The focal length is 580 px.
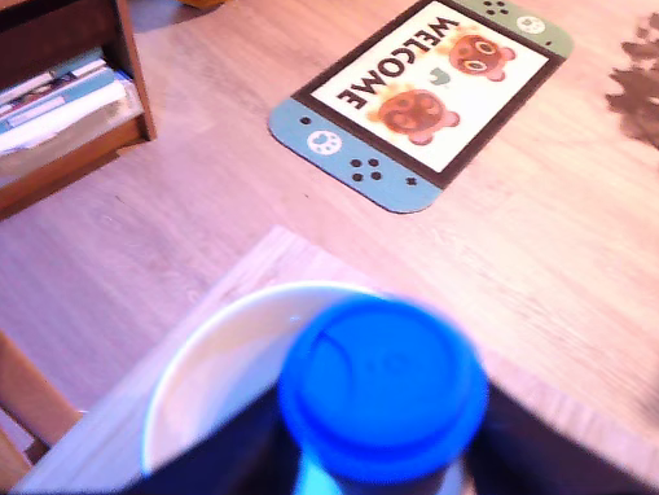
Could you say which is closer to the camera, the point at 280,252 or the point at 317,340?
the point at 317,340

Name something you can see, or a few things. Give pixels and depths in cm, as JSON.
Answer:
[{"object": "low shelf", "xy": [35, 75], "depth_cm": 106.1}, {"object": "welcome mat", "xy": [421, 90], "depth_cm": 148.2}, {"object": "blue coffee capsule", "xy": [379, 386], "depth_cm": 9.9}]

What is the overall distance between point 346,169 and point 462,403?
123.1 centimetres

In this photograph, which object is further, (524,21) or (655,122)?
(524,21)

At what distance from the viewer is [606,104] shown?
1528mm

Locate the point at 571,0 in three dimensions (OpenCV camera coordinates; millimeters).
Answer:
(765, -780, 1826)

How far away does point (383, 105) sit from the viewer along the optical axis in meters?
1.439

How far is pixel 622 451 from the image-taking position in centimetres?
22.5

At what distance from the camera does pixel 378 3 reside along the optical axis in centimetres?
170.5

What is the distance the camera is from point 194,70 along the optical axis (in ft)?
4.814

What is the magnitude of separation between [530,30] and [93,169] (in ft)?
4.136

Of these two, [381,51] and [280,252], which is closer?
[280,252]

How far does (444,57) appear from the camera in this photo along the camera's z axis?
157.1 cm

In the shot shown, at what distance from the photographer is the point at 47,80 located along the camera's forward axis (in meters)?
1.079

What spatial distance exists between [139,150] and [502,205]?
0.811 m

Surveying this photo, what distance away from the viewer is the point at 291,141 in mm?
1350

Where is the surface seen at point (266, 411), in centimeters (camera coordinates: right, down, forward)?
(-1.1, 2.9, 10.4)

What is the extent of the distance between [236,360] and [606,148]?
1.472m
